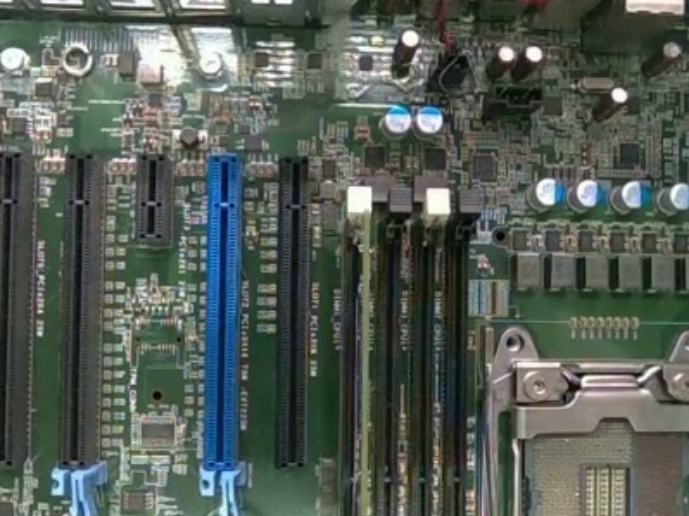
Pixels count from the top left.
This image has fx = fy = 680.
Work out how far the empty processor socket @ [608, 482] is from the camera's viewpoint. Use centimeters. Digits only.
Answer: 20.2
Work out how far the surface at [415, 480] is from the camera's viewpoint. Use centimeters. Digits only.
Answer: 19.9
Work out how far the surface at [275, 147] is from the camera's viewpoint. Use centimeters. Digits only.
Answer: 20.8
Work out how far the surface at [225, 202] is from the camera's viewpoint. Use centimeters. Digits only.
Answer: 19.8
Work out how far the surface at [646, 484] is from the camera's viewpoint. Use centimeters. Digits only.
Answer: 20.2
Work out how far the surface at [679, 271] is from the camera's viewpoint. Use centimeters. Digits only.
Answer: 20.9
